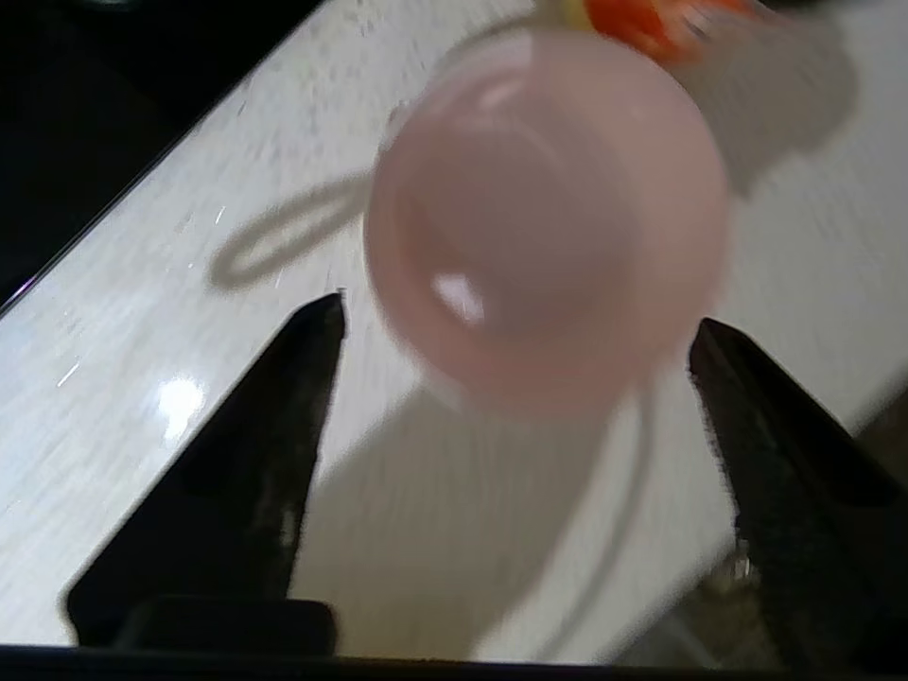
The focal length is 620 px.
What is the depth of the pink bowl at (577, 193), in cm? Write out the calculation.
Real span ≈ 14.6 cm
Edge pixels: (425, 362), (677, 83)
Span in pixels = √((677 − 425)² + (362 − 83)²) = 376 px
Distance from the camera = focal length × real span / span in pixels = 620 × 14.6 / 376 = 24.1 cm
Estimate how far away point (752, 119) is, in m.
0.277
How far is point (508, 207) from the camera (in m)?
0.251
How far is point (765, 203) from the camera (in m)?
0.288
